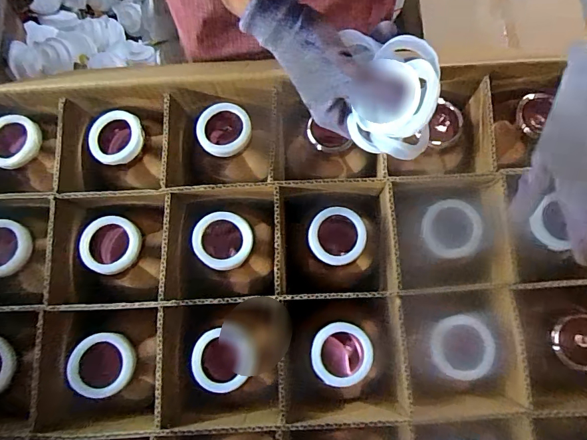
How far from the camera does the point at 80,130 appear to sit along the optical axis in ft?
1.48

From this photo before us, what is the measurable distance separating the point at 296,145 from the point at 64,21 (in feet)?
2.86

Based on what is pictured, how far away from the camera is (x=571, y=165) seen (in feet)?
1.03

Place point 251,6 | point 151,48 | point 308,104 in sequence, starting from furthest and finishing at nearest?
1. point 151,48
2. point 308,104
3. point 251,6

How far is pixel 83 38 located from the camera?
0.98 metres

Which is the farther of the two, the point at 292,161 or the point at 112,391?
the point at 292,161

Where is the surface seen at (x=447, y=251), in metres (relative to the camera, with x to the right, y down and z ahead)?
(0.151, 0.031, 0.390)

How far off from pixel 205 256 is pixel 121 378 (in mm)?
135

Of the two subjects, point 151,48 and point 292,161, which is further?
point 151,48

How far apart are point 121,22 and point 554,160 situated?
1.09 metres

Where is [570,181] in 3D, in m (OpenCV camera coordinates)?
(0.225, -0.031, 0.319)

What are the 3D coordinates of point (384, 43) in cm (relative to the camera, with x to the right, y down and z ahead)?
(7.6, -14.7, 33.3)

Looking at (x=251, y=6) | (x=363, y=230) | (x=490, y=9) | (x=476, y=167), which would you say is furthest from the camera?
(x=490, y=9)

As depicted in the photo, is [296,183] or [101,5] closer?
[296,183]

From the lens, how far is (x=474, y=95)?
44.7cm

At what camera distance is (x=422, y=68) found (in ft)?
0.99

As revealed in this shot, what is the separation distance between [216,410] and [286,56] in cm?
35.6

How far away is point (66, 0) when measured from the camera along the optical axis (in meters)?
1.02

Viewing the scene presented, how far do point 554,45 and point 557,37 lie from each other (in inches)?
1.00

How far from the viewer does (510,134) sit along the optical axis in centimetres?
43.3

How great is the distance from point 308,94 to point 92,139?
0.800ft

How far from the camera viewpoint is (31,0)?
0.97m

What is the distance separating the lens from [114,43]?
1016mm
